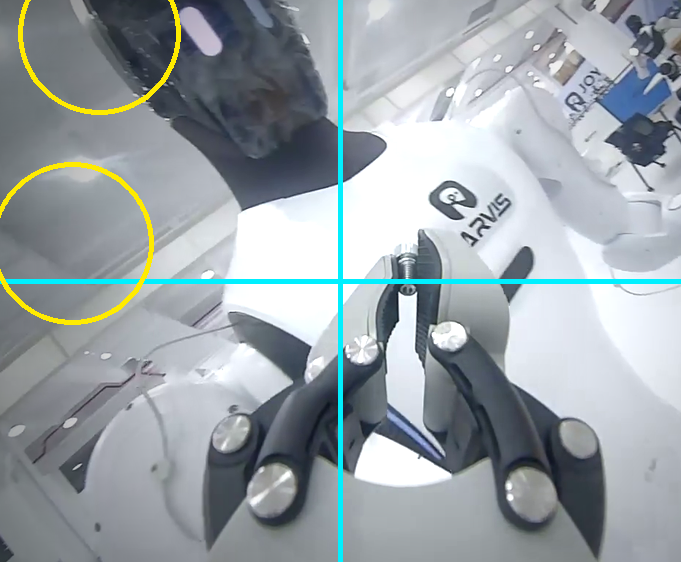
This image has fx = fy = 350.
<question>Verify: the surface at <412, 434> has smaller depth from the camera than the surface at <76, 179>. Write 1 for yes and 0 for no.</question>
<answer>1</answer>
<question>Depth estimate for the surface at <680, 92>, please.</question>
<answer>3.23 m</answer>
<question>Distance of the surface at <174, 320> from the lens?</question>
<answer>5.20 m</answer>
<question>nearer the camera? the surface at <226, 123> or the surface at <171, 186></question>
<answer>the surface at <226, 123></answer>
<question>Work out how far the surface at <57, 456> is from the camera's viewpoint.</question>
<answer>5.05 m</answer>
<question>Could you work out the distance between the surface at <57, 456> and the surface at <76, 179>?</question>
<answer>3.76 m</answer>
